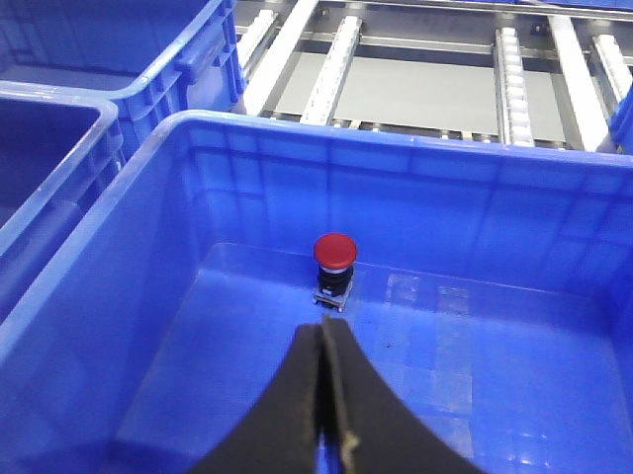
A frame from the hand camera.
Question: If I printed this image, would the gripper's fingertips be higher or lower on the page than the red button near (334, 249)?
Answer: lower

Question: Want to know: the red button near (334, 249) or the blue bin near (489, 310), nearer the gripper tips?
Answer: red button

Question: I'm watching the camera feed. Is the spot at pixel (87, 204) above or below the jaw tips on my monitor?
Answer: above

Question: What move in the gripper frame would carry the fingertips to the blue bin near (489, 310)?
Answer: 162 mm right, 169 mm down and 313 mm forward

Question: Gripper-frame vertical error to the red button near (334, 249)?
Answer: 98 mm down

